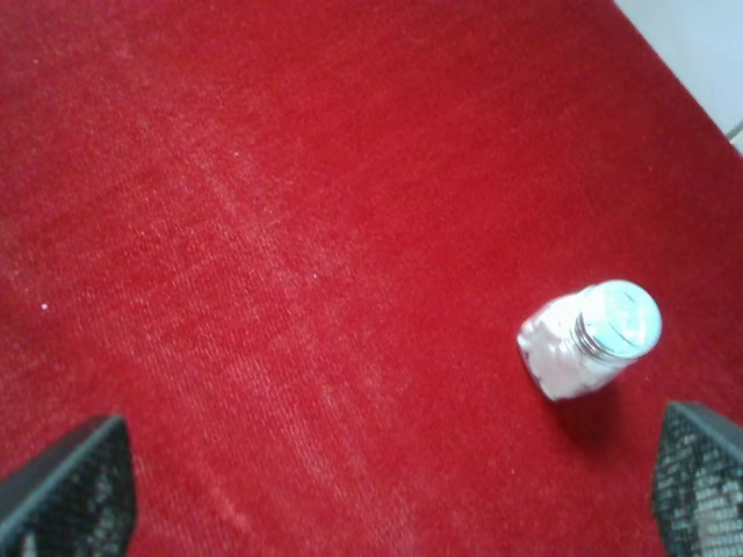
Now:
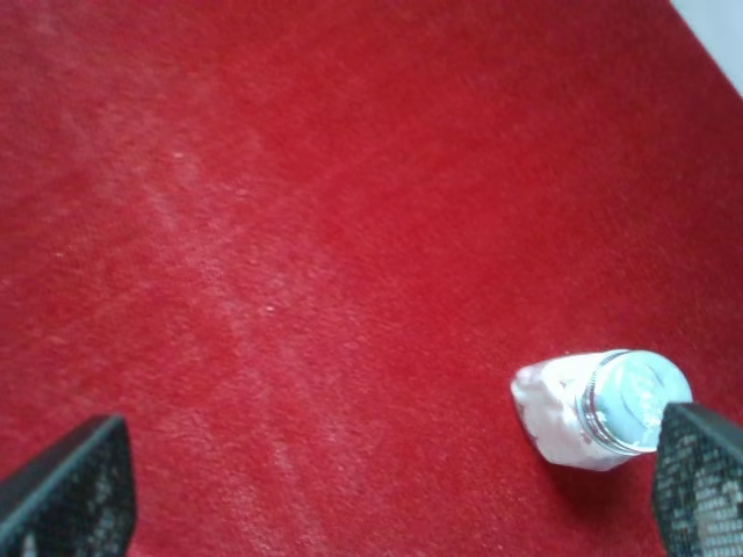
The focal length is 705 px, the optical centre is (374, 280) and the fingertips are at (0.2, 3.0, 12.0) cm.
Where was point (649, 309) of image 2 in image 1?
[630, 276]
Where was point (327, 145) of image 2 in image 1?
[358, 145]
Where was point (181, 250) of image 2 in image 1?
[242, 229]
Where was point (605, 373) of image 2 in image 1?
[591, 299]
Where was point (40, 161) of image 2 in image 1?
[123, 159]
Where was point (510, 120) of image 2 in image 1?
[508, 124]
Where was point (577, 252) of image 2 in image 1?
[568, 230]
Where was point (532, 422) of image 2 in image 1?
[535, 364]
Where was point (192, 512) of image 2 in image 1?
[256, 441]
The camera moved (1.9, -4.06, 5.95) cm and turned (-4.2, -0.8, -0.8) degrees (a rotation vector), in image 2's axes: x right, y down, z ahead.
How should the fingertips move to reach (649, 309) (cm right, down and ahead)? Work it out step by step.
Same point in image 1: (630, 276)
Lens distortion: small
With the camera's turn undone = (630, 276) rotated by (4.2, 0.8, 0.8) degrees = (642, 228)
Parallax in y = 228 - 309 = -81 px
Pixels from centre = 228 - 280 = -52 px
Depth = (focal length · move down - pixels from centre · move ahead) / parallax = (705 · (-4.06) - (-52) · 5.95) / (-81) = (-2862.3 - (-309.4)) / (-81) = -2552.9 / (-81) = 31.5 cm
Right of the camera = (x - centre x) · depth / focal length = (649 - 374) · 31.5 / 705 = 12.3 cm
Down from the camera = (y - centre y) · depth / focal length = (309 - 280) · 31.5 / 705 = 1.3 cm
Offset = (right, down, depth) - fingertips = (12.3, 1.3, 31.5) - (0.2, 3.0, 12.0) = (12.1, -1.7, 19.5) cm
If I closed now, would that point be between the fingertips? no
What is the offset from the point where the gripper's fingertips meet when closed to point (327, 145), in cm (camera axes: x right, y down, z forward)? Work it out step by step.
Same point in image 1: (358, 145)
Lens distortion: small
With the camera's turn undone = (358, 145) rotated by (4.2, 0.8, 0.8) degrees = (370, 90)
Parallax in y = 90 - 145 = -55 px
Pixels from centre = 90 - 280 = -190 px
Depth = (focal length · move down - pixels from centre · move ahead) / parallax = (705 · (-4.06) - (-190) · 5.95) / (-55) = (-2862.3 - (-1130.5)) / (-55) = -1731.8 / (-55) = 31.5 cm
Right of the camera = (x - centre x) · depth / focal length = (327 - 374) · 31.5 / 705 = -2.1 cm
Down from the camera = (y - centre y) · depth / focal length = (145 - 280) · 31.5 / 705 = -6.0 cm
Offset = (right, down, depth) - fingertips = (-2.1, -6.0, 31.5) - (0.2, 3.0, 12.0) = (-2.3, -9.0, 19.5) cm
If I closed now, would that point be between the fingertips? no
